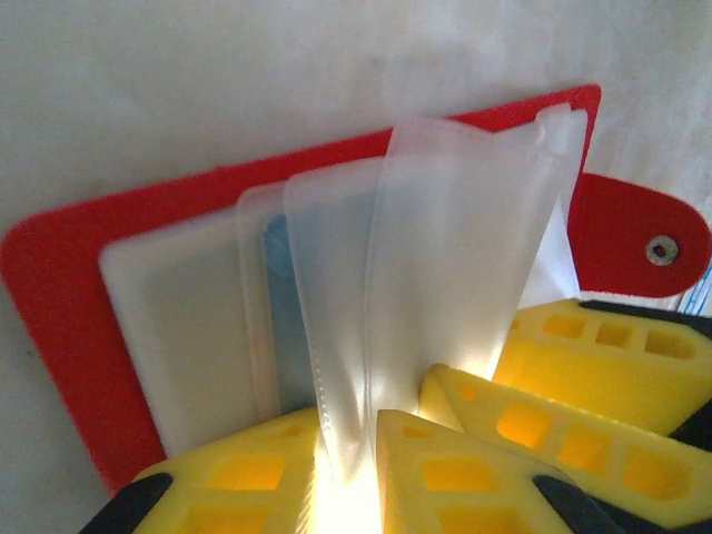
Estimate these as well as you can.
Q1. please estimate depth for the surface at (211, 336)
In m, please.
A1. 0.069 m.

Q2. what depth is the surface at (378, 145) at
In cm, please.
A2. 8.4 cm.

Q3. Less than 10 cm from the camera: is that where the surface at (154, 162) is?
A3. Yes.

